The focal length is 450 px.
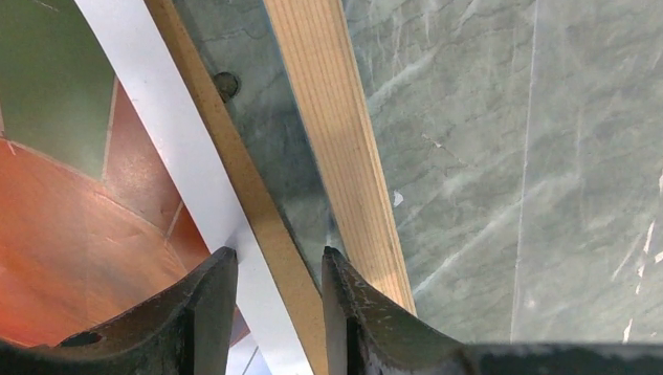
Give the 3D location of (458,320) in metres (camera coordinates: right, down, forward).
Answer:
(0.053, 0.056, 0.195)

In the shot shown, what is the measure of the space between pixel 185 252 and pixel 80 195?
0.120 ft

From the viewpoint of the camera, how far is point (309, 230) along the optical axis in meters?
0.15

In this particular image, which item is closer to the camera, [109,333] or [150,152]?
[109,333]

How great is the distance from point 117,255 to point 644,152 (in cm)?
18.6

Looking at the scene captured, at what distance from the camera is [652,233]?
193mm

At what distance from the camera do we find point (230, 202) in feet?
0.45

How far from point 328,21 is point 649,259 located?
17.4 centimetres

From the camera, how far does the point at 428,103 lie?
142 mm

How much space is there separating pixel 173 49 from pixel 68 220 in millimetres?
61

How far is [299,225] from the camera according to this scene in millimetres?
153

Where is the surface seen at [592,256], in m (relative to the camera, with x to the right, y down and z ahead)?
(0.106, 0.028, 0.192)

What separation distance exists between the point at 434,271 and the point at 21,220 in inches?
5.61

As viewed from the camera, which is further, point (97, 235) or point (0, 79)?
point (97, 235)

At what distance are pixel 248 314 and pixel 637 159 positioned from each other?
0.497 ft

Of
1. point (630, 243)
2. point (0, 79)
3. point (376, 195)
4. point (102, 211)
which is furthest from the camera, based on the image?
point (630, 243)

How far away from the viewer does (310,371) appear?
18.3 cm

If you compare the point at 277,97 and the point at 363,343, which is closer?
the point at 363,343

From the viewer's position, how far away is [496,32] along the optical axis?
135mm

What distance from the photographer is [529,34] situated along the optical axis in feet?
0.45

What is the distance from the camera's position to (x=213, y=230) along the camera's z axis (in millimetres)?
142

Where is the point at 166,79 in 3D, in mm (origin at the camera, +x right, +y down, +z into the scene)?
(-43, -28, 115)

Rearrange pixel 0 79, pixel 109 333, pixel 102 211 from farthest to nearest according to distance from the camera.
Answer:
pixel 102 211
pixel 0 79
pixel 109 333
